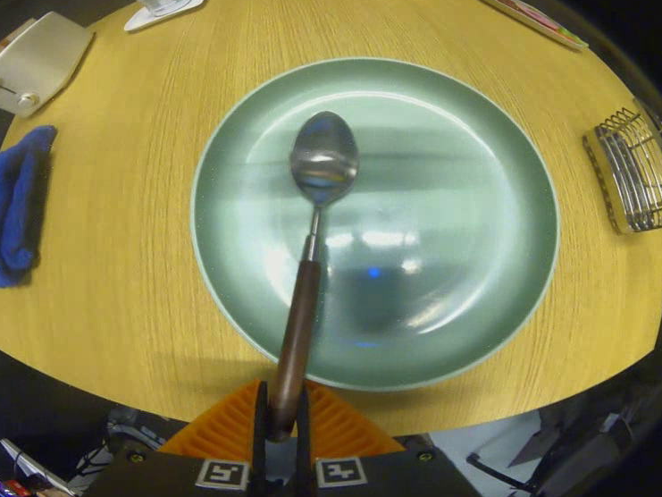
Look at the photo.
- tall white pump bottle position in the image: Not in this picture.
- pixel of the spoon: (313, 231)
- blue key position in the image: Blue key not found.
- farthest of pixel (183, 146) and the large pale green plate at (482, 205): Pixel (183, 146).
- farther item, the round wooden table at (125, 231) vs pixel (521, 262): The round wooden table at (125, 231).
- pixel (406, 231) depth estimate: 163 mm.
